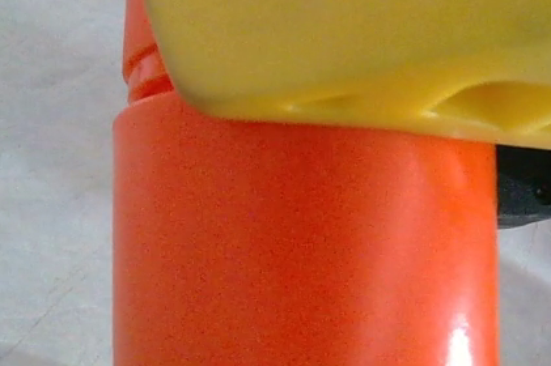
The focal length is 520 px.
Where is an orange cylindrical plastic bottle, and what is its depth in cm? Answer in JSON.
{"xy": [306, 286], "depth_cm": 5.5}
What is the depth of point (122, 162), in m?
0.064
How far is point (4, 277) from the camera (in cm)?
27.4
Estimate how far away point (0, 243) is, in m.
0.283
